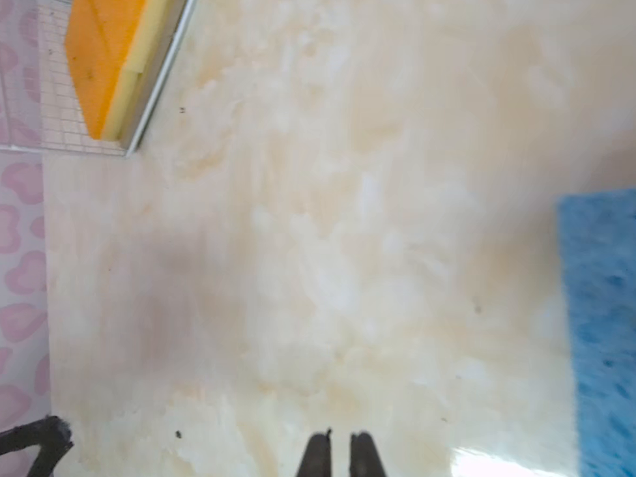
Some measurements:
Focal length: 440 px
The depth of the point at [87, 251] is 47.0cm.
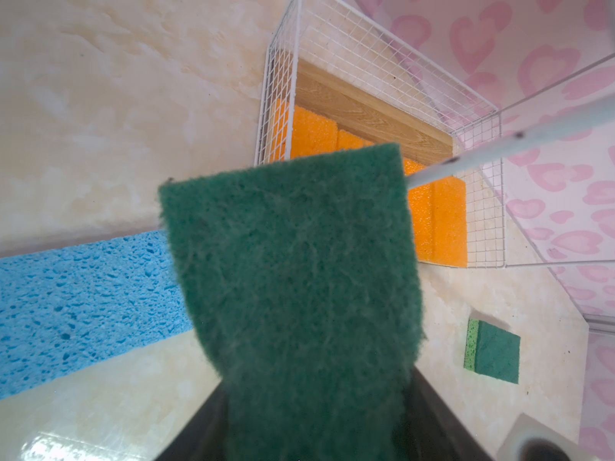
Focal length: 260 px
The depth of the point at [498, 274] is 43.8cm.
